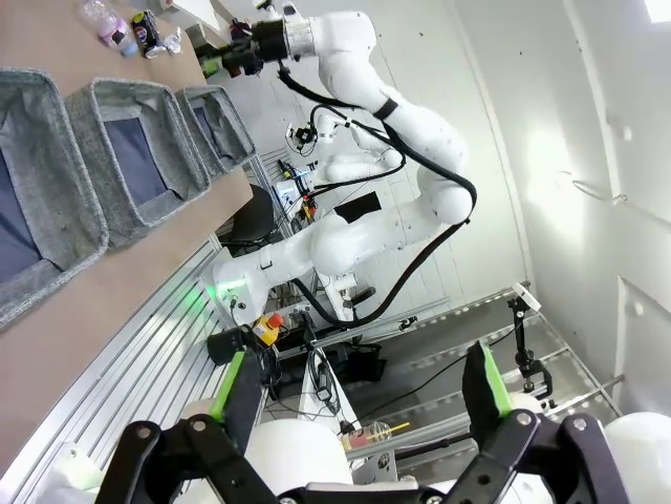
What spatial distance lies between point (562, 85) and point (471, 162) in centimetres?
158.5

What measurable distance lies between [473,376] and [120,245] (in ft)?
1.580

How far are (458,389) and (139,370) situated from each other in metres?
3.120

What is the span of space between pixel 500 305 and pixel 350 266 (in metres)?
3.633

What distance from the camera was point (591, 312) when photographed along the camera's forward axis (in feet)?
8.733

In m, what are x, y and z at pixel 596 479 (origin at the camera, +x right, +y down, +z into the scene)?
(0.060, 0.051, 0.063)

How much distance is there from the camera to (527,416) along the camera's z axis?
87mm

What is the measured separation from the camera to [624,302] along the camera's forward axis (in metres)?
2.146

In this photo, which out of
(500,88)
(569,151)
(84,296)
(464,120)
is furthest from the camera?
(464,120)

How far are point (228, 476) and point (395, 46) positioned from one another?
374.9cm

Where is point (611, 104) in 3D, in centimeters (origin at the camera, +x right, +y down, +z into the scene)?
(152.4, -85.6, 160.2)

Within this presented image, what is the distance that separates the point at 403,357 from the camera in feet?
13.162

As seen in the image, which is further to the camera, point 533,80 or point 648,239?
point 533,80

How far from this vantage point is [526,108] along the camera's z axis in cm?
263.4

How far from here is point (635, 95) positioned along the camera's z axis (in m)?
1.368

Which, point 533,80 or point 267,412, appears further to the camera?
point 533,80

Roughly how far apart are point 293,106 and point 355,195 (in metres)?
1.093

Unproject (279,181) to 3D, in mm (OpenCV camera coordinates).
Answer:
(-353, -461, 2226)

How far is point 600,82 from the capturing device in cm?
161.6

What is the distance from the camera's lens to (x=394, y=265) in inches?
155.63

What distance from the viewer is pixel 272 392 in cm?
111.8

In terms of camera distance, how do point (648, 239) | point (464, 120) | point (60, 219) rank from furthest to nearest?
point (464, 120), point (648, 239), point (60, 219)
